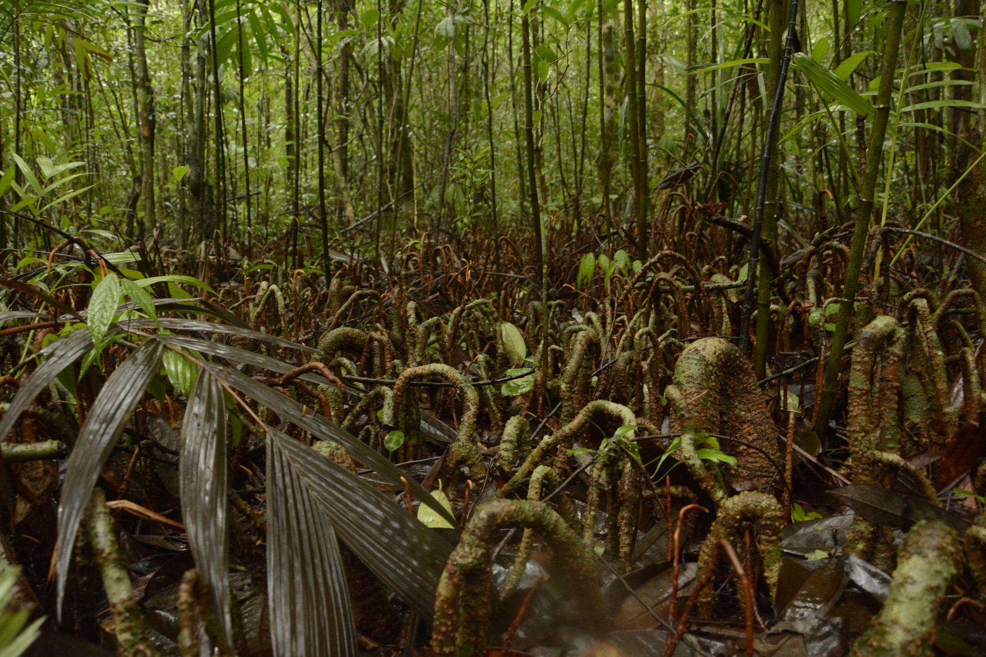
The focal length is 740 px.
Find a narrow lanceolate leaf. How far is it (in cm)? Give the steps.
Location: (100, 444)
Edge pixels: (59, 613), (150, 340)
Span in the image = √((150 − 59)² + (613 − 340)²) = 288 px
Actual span ≈ 35.8 cm
Depth = focal length × actual span ÷ span in the image = 740 × 35.8 ÷ 288 = 92.0 cm
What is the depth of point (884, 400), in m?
1.318
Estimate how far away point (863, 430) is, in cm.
129.4
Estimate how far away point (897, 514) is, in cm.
111.0
